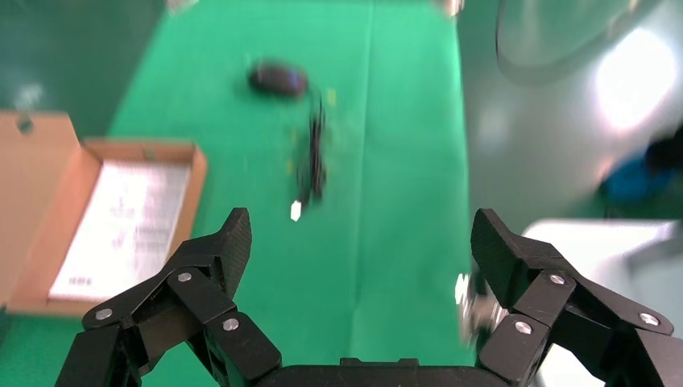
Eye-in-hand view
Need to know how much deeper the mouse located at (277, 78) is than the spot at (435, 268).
8.5 cm
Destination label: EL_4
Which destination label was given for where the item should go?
The destination label given is EL_4.
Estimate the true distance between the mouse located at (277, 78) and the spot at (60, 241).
36.1 cm
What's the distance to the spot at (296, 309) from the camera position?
42.0 cm
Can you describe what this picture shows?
A black two-fingered gripper is held over a green-covered surface with a dark computer mouse, its bundled cable and an open cardboard box on it.
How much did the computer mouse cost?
The photo doesn't show the price of the mouse, so I can't tell.
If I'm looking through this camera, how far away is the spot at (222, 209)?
46.3 cm
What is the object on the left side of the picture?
It is an open cardboard box with a white printed sheet inside.
